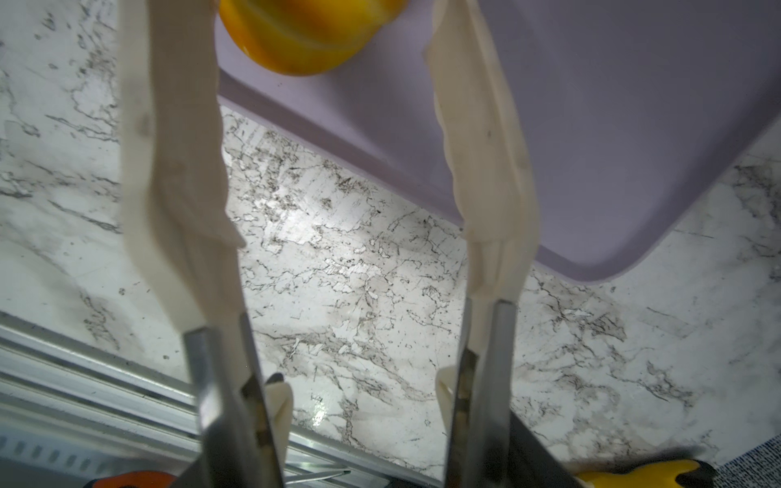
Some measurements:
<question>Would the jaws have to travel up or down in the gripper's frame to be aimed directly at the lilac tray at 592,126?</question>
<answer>up</answer>
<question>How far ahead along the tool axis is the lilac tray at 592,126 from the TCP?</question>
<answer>about 8.2 centimeters</answer>
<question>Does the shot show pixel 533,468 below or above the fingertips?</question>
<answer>below</answer>
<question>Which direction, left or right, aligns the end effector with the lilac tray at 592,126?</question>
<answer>right</answer>
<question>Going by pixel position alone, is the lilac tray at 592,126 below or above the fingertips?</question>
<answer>above</answer>
